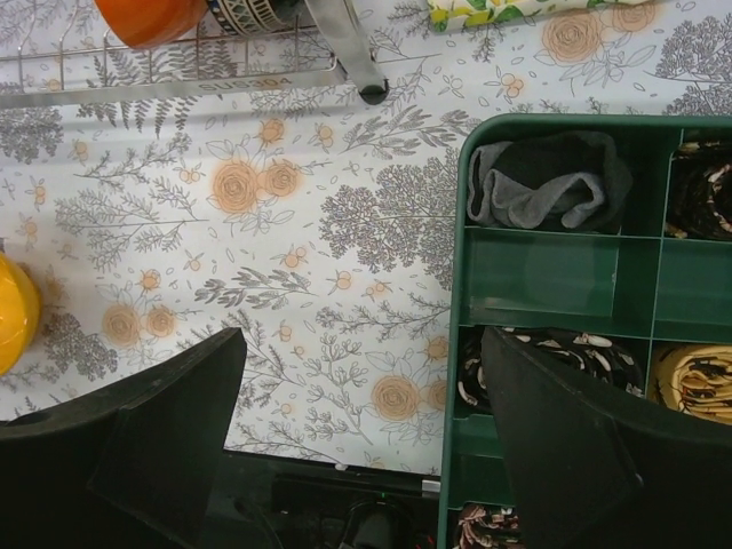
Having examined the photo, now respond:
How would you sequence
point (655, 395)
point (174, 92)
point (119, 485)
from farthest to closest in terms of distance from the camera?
point (174, 92) → point (655, 395) → point (119, 485)

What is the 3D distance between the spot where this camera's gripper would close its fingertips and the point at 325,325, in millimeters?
229

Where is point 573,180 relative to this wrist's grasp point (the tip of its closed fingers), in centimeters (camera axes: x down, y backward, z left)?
(-7.6, -10.5, -11.9)

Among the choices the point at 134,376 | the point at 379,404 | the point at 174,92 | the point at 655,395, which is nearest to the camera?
the point at 134,376

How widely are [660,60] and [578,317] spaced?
0.609 feet

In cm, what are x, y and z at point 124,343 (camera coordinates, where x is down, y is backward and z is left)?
(6.0, -41.5, 22.5)

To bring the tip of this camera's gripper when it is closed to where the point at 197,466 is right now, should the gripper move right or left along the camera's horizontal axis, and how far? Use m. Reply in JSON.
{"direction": "left", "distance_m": 0.039}

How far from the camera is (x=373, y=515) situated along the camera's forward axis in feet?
1.168

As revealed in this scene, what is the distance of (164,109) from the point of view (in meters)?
0.380

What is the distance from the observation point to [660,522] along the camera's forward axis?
6.1 cm

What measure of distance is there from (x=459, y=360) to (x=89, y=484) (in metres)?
0.242

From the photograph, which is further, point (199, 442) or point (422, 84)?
point (422, 84)

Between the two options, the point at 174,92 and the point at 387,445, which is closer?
the point at 174,92

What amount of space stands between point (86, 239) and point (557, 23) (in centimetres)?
42.9

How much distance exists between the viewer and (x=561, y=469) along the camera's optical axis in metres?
0.088

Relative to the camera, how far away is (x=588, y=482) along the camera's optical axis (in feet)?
0.252

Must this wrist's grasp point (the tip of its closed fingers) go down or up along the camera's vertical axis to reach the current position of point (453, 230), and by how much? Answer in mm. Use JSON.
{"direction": "up", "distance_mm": 57}

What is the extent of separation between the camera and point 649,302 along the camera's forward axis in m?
0.268

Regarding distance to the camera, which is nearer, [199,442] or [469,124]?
[199,442]

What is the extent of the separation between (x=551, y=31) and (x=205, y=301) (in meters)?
0.345

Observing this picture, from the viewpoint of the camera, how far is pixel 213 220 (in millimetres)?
383

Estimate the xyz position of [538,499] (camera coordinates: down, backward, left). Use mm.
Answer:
(49, -100, -38)

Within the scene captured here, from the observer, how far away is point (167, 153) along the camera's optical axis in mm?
384

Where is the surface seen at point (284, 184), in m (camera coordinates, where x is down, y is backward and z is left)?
(-0.078, -0.367, 0.067)

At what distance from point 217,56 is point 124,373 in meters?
0.296

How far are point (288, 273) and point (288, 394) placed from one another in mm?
105

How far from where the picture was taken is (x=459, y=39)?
0.328 m
